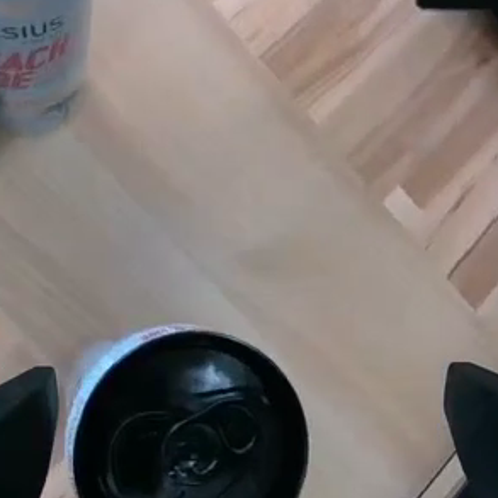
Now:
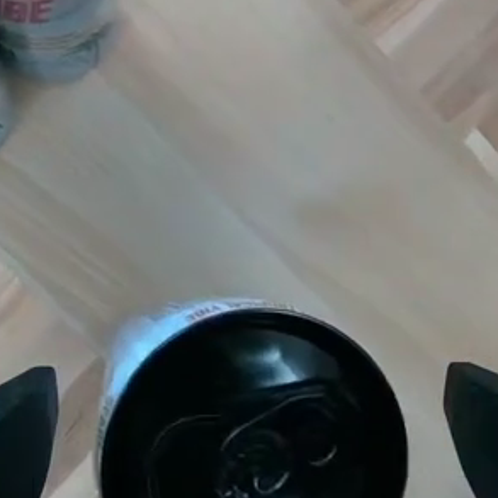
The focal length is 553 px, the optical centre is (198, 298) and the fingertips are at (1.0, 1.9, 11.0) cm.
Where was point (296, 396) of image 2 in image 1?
[224, 399]
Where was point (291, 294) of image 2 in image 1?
[231, 324]
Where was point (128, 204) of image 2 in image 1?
[90, 244]
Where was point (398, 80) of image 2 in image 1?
[327, 146]
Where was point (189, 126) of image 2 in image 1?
[146, 179]
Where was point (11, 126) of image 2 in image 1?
out of view
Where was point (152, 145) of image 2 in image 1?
[113, 194]
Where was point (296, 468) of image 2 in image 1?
[224, 454]
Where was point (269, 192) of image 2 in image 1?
[215, 238]
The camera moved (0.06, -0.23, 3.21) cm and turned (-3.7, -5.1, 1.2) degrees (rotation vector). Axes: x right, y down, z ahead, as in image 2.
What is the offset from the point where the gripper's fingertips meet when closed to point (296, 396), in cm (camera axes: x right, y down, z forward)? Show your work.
Match in image 1: (224, 399)
Lens distortion: small
Without the rotation = (224, 399) rotated by (3.7, 5.1, -1.2) degrees = (275, 362)
Shift in y = 362 − 396 = -34 px
Pixels from centre = 362 − 298 = 64 px
Depth = (focal length × move down − pixels from centre × move ahead) ÷ shift = (553 × (-0.23) − 64 × 3.21) ÷ (-34) = (-127.19 − 205.44) ÷ (-34) = -332.63 ÷ (-34) = 9.8 cm
Right of the camera = (x − centre x) × depth ÷ focal length = (296 − 198) × 9.8 ÷ 553 = 1.7 cm
Down from the camera = (y − centre y) × depth ÷ focal length = (396 − 298) × 9.8 ÷ 553 = 1.7 cm
Offset = (right, down, depth) − fingertips = (1.7, 1.7, 9.8) − (1.0, 1.9, 11.0) = (0.7, -0.2, -1.2) cm
Would the fingertips close on that exact spot? yes
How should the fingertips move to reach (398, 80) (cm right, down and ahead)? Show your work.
Match in image 1: (327, 146)
Lens distortion: small, but the shift is too small to rely on once the turn is undone
Depth ≈ 26.4 cm
Right of the camera = (x − centre x) × depth ÷ focal length = (398 − 198) × 26.4 ÷ 553 = 9.5 cm
Down from the camera = (y − centre y) × depth ÷ focal length = (80 − 298) × 26.4 ÷ 553 = -10.4 cm
Offset = (right, down, depth) − fingertips = (9.5, -10.4, 26.4) − (1.0, 1.9, 11.0) = (8.5, -12.3, 15.4) cm
Would the fingertips close on that exact spot? no
